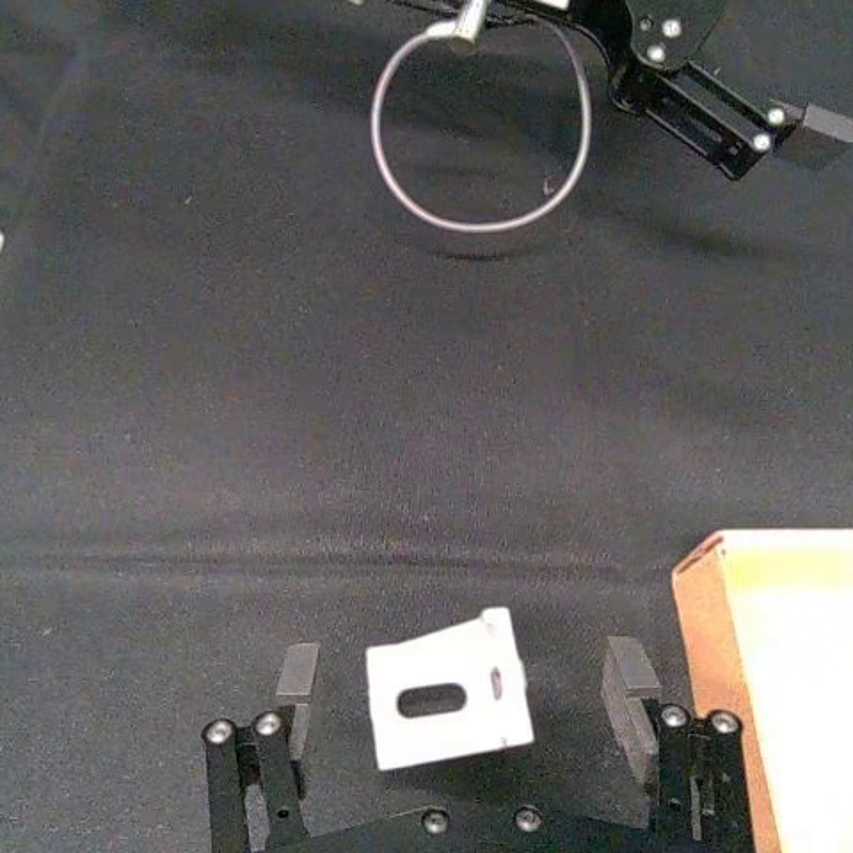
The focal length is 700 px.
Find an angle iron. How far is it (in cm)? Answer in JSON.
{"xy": [448, 711], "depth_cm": 21.4}
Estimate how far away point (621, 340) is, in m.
0.288
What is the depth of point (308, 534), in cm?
24.1
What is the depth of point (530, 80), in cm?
36.1
